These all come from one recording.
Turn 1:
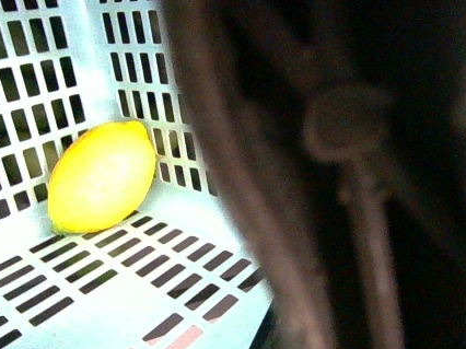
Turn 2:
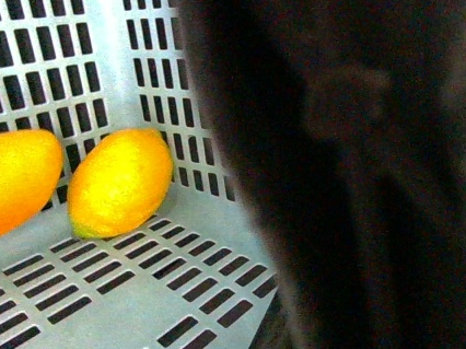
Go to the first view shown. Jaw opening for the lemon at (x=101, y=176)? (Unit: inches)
2.9
